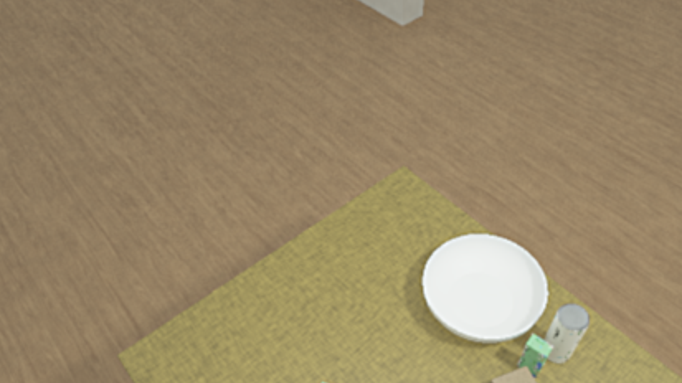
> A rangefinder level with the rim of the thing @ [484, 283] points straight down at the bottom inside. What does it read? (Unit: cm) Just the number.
6
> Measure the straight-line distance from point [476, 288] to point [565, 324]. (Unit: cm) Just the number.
23
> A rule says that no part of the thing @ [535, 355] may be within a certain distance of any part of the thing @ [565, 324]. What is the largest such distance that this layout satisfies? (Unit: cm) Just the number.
2
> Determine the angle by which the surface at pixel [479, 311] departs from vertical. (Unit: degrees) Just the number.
90
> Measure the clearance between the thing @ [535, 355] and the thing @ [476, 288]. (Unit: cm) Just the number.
2
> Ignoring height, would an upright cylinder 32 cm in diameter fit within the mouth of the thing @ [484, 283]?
No.
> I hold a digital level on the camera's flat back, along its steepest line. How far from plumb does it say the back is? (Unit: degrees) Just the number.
47
